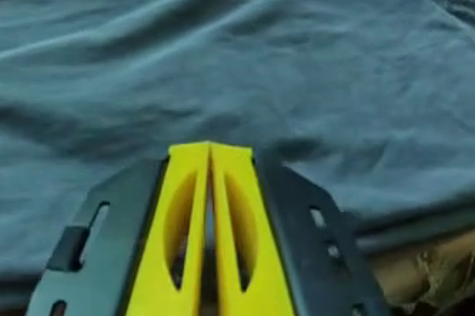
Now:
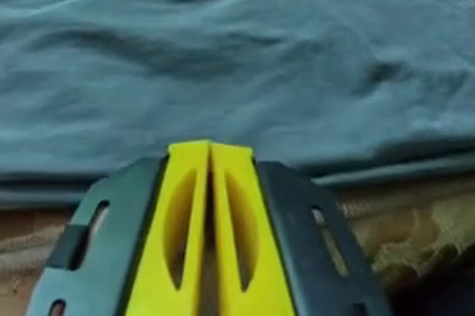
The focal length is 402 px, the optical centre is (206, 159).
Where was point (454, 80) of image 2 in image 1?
[374, 150]
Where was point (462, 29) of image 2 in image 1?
[387, 87]
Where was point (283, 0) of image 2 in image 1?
[201, 63]
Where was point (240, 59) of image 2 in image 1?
[152, 136]
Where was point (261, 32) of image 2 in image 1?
[176, 103]
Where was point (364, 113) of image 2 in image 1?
hidden
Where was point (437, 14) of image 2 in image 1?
[361, 72]
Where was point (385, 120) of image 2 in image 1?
hidden
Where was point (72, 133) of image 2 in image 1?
out of view
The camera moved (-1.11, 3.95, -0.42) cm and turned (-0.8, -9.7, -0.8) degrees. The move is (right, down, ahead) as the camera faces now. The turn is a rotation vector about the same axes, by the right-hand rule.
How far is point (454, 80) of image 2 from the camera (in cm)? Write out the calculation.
Match in image 1: (374, 150)
Lens distortion: too large to triangulate
Estimated depth: about 20.9 cm
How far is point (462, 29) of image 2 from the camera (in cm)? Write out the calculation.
Match in image 1: (387, 87)
Lens distortion: too large to triangulate
Estimated depth: about 24.0 cm
